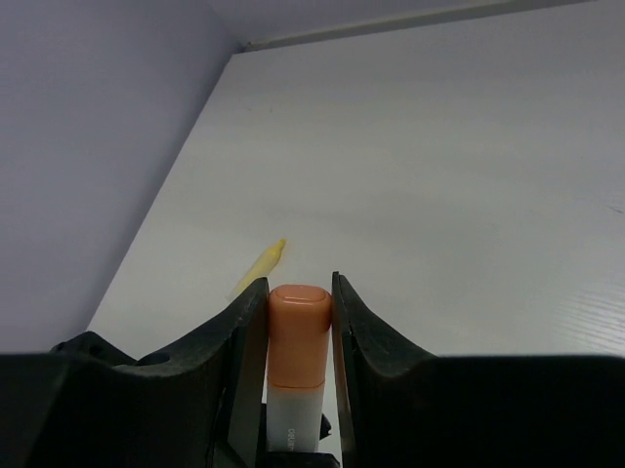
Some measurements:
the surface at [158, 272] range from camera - 58.4 cm.
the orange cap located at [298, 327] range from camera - 13.9 cm.
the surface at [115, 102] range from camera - 61.7 cm.
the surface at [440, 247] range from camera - 37.2 cm.
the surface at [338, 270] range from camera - 42.1 cm.
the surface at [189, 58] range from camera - 69.7 cm.
